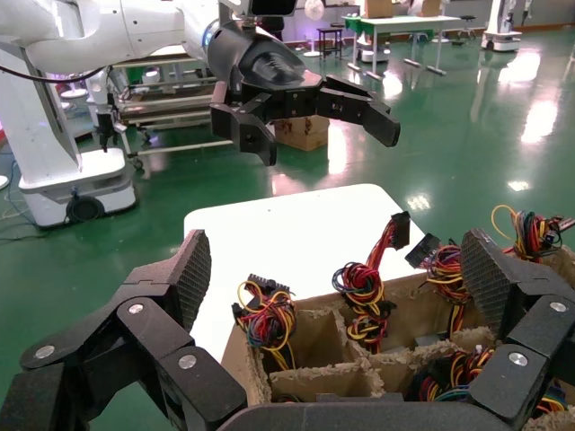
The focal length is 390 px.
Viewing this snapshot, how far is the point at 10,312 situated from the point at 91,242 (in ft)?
1.466

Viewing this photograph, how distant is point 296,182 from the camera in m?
2.317

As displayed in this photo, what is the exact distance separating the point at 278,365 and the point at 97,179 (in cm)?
176.9

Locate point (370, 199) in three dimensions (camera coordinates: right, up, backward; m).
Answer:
(0.233, 0.044, -1.088)

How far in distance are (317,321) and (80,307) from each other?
137.7 cm

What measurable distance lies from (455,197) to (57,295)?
1929mm

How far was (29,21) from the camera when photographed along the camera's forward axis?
20.25 inches

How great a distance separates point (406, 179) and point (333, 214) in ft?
4.599

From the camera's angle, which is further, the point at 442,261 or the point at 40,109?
the point at 40,109

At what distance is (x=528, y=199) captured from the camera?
202.0cm

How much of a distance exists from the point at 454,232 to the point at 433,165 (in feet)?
2.365

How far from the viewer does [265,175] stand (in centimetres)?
242.3

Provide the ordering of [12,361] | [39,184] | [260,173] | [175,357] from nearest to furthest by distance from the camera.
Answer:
[175,357] < [12,361] < [39,184] < [260,173]

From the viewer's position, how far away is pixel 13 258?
1766mm

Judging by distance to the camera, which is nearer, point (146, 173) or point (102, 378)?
point (102, 378)

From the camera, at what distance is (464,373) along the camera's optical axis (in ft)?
1.094

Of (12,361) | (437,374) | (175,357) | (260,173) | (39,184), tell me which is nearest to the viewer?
(175,357)

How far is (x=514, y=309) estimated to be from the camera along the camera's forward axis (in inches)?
4.17

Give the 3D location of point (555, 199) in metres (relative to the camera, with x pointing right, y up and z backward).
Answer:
(1.429, 0.084, -2.001)

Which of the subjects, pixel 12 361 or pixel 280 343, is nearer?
pixel 280 343

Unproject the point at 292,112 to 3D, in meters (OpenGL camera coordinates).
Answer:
(0.005, 0.091, -0.350)

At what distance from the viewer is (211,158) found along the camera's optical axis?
265.5 centimetres

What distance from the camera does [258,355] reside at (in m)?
0.352
